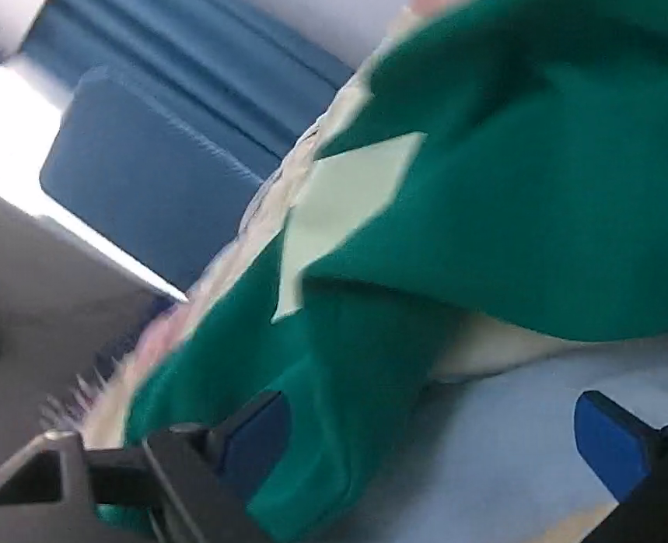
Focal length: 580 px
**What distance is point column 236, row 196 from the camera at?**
1.42 m

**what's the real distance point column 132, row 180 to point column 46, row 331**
0.58 m

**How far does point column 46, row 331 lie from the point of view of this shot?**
1.59 m

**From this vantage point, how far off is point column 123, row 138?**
1.33 m

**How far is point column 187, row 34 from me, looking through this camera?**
2.04 m

